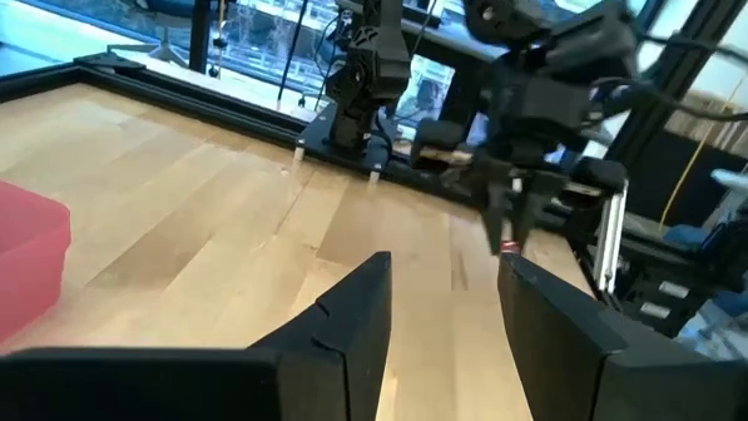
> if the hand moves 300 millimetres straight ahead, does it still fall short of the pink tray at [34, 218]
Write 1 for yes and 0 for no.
0
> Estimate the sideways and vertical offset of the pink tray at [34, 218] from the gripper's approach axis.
Go 245 millimetres left and 42 millimetres down.
